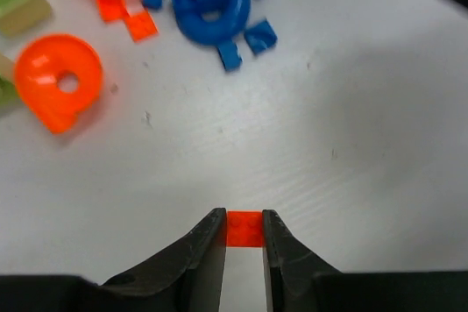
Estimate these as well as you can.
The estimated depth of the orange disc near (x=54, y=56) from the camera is 19.3 cm.
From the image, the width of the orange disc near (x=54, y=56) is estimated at 4.7 cm.
